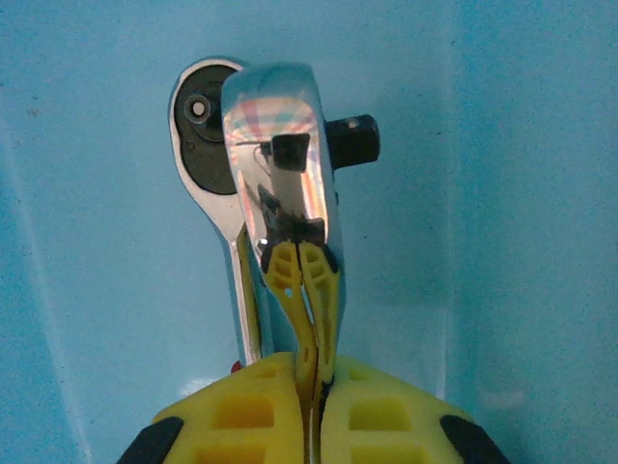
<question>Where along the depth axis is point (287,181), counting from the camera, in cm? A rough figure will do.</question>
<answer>about 6 centimetres</answer>
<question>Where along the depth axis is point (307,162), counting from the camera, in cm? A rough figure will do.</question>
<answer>about 6 centimetres</answer>
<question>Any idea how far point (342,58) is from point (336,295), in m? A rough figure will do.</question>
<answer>about 0.06 metres</answer>
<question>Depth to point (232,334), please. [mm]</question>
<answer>about 123 millimetres</answer>
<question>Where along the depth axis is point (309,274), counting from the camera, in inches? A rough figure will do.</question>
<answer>about 3 inches</answer>
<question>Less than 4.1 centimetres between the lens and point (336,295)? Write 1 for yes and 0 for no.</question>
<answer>0</answer>
